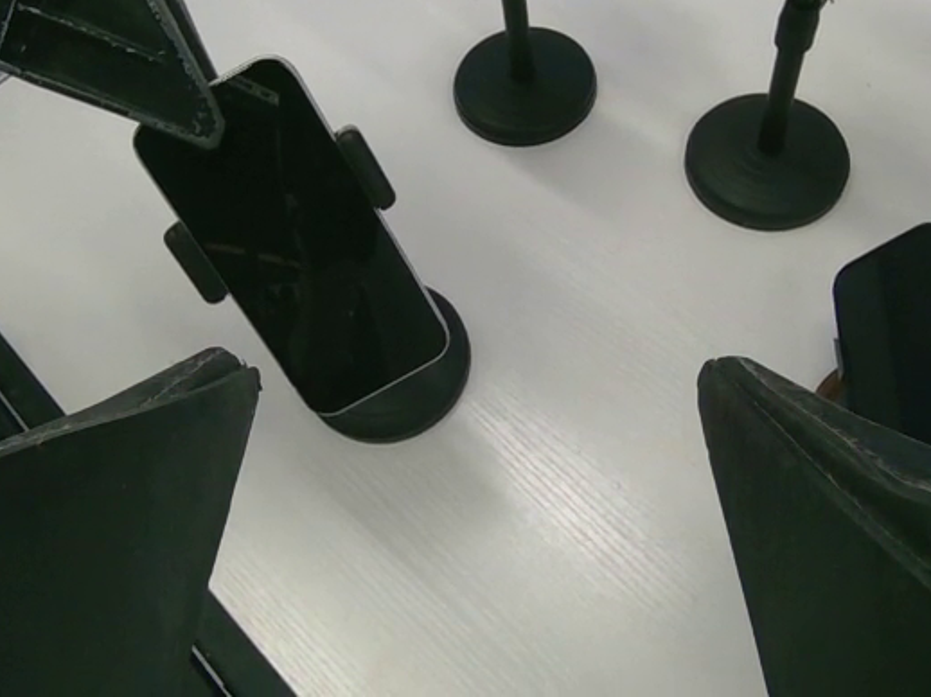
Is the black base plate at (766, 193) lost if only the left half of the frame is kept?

yes

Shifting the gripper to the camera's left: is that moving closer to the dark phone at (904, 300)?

no

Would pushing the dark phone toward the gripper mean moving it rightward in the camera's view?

no

